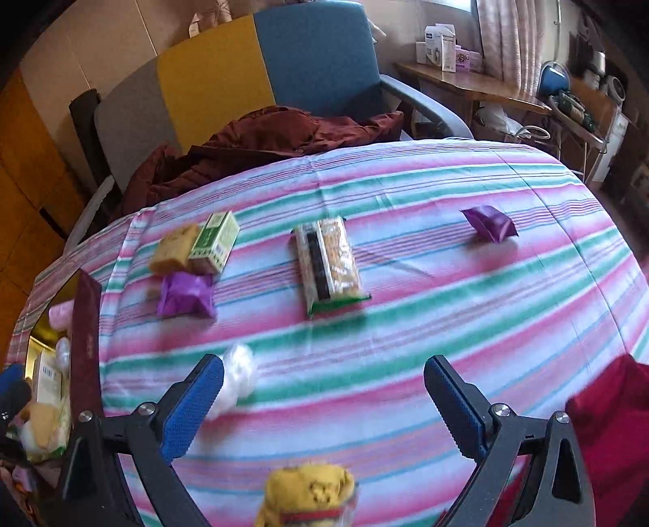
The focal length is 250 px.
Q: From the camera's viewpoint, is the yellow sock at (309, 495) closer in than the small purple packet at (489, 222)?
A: Yes.
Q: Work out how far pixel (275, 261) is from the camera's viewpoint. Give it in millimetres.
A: It's about 258 millimetres away.
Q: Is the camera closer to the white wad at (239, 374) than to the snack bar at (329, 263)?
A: Yes.
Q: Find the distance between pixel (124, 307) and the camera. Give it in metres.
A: The camera is 0.256 metres from pixel (124, 307).
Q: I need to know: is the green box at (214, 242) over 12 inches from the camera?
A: No.
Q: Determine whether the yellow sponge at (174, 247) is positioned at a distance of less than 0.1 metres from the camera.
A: No.
